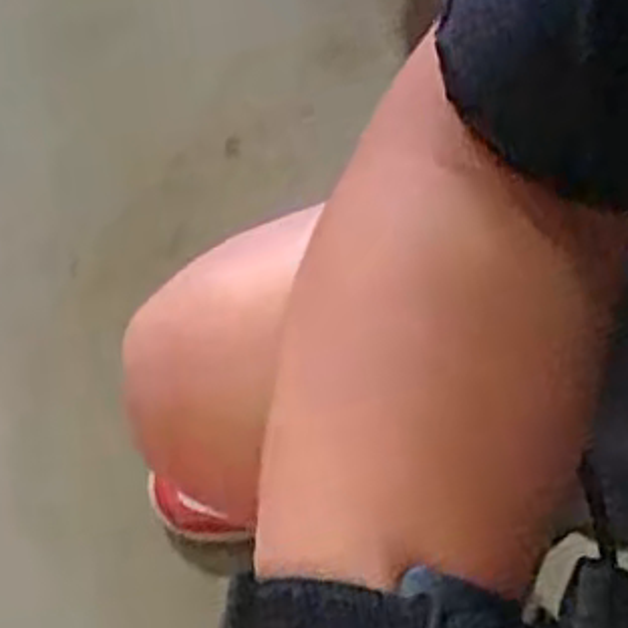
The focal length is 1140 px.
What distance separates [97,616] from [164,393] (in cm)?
64.2

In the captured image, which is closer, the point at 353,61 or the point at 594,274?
the point at 594,274

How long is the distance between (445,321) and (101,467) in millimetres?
718

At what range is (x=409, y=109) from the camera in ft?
1.045

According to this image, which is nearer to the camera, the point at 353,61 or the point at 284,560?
the point at 284,560

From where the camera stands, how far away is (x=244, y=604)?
0.995 feet

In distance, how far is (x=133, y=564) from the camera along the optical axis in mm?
988

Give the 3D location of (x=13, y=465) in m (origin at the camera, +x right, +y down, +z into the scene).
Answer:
(-0.240, 0.118, 0.950)

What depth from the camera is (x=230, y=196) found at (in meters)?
0.978

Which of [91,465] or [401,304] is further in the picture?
[91,465]

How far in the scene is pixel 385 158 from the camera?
0.318m

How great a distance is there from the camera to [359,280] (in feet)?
0.995

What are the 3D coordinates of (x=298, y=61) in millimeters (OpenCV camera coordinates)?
(-13, -213, 946)

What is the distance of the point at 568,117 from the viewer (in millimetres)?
301

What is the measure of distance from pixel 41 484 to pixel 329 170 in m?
0.353

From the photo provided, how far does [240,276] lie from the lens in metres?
0.387

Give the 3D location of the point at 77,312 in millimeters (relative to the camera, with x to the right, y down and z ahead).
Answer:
(-192, -3, 946)

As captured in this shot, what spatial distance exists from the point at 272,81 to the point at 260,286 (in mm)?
597

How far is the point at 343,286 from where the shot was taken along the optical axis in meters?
0.307

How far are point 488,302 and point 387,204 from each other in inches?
1.47

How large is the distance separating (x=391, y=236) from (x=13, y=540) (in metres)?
0.725
